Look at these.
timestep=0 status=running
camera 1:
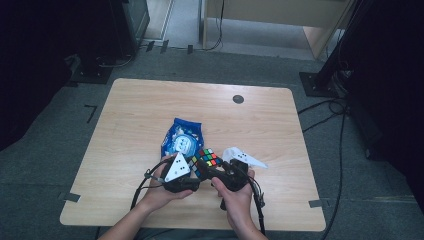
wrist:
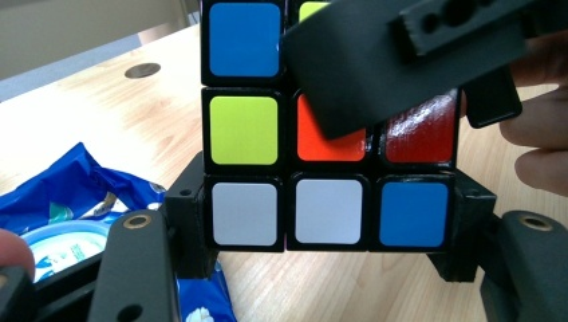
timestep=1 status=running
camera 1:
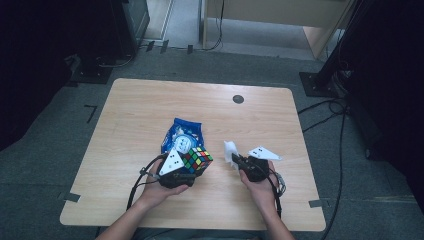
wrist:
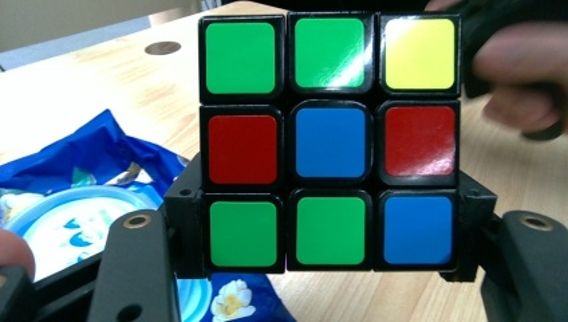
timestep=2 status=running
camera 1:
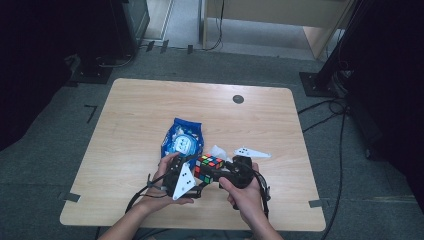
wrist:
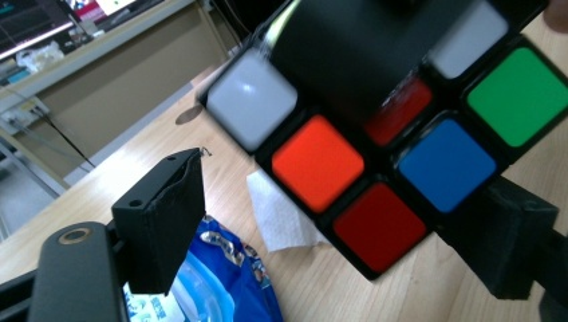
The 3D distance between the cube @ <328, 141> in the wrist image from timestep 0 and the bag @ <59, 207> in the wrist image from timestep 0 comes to 8.6 inches.
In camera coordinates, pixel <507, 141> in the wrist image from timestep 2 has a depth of 2.8 inches.
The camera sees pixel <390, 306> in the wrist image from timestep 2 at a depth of 6.0 inches.
